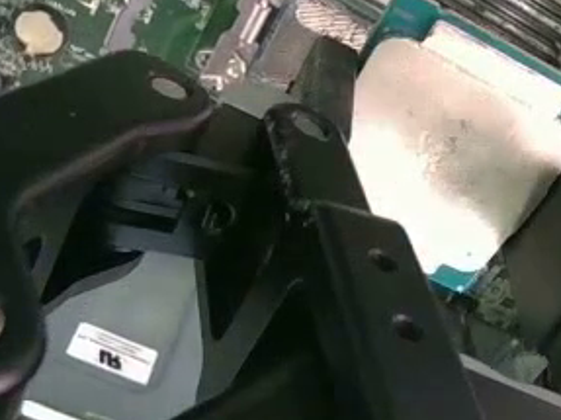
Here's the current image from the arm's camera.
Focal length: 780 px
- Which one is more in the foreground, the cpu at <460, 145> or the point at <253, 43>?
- the cpu at <460, 145>
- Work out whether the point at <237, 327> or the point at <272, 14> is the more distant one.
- the point at <272, 14>
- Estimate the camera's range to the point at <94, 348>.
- 0.292m
